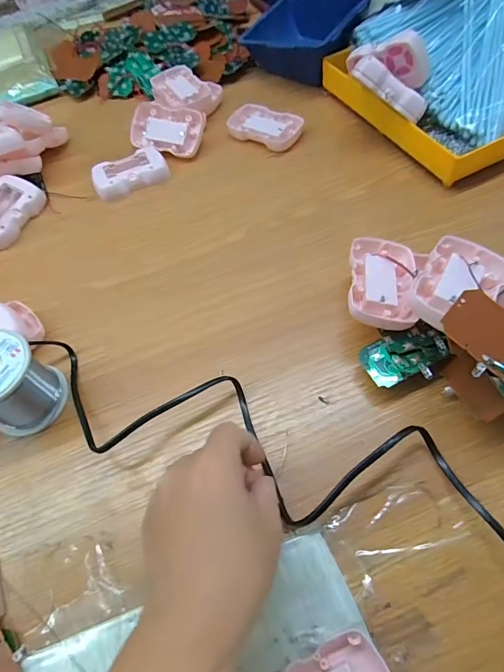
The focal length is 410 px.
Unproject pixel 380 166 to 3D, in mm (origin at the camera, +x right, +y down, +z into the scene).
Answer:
(145, -191, 459)

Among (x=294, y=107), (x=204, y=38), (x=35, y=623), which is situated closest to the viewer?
(x=35, y=623)

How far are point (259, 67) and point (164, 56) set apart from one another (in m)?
0.14

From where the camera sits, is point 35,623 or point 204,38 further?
point 204,38

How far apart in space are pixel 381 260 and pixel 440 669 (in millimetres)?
278

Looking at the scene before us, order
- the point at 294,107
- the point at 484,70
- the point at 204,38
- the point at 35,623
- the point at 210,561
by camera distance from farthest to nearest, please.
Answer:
the point at 204,38, the point at 294,107, the point at 484,70, the point at 35,623, the point at 210,561

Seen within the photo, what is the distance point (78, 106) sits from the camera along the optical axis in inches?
22.75

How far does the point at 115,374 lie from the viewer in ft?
1.15

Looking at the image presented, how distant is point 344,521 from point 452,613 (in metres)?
0.08

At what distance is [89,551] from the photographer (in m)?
0.28

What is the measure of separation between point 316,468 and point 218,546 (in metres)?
0.12

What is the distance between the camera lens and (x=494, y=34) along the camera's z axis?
42.0 cm

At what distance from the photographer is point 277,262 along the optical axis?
401 mm

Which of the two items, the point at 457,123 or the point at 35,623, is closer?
the point at 35,623

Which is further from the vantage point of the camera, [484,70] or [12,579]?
[484,70]

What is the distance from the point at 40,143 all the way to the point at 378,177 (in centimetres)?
40.4

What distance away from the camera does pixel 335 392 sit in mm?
322

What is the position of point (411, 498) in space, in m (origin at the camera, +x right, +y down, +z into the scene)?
(0.109, 0.112, 0.279)

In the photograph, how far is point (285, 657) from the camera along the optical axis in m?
0.23

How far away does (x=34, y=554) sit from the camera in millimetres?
282

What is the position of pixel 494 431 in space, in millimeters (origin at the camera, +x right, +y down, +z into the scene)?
(174, 68, 291)

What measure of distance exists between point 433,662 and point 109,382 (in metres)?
0.29

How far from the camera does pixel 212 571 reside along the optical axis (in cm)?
18.0
